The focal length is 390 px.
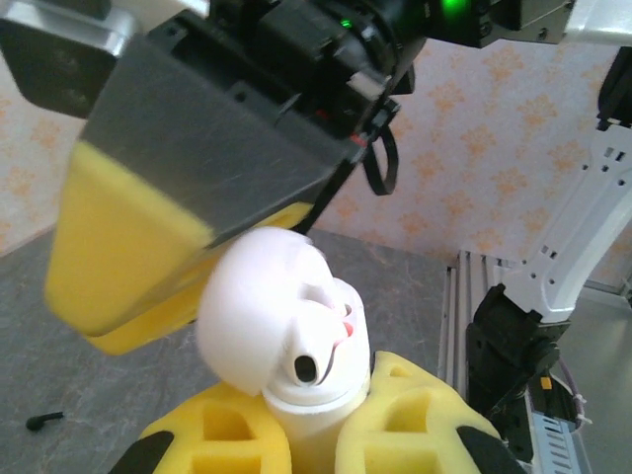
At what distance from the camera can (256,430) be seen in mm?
63

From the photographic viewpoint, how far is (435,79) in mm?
638

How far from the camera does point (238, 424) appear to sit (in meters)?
0.068

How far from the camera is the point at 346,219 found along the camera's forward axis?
0.822 metres

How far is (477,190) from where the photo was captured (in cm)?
70.5

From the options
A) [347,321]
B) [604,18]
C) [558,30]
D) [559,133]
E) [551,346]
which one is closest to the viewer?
[347,321]

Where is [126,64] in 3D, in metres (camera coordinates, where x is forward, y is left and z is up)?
(0.086, 0.041, 0.039)

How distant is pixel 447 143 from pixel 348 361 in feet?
2.247

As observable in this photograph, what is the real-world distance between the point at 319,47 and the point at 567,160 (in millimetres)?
684

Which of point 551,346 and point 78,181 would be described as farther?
point 551,346

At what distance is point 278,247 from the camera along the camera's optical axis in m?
0.076

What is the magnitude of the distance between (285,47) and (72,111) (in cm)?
10.3

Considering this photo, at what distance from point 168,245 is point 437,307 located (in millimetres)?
605

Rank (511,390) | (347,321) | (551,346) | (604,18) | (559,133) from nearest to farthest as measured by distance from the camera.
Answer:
(347,321)
(604,18)
(551,346)
(511,390)
(559,133)

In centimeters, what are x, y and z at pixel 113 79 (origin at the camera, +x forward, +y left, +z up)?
(8.4, 4.3, 3.4)

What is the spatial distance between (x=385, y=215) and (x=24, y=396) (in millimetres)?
633

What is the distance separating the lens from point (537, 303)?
0.400m

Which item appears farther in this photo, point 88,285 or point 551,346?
point 551,346

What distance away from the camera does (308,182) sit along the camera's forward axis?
0.089m

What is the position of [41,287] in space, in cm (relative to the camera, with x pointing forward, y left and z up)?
(58.0, 40.6, -7.5)

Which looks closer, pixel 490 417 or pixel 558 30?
pixel 558 30

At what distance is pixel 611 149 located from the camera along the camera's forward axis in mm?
344

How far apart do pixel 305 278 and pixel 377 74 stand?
7.0 cm
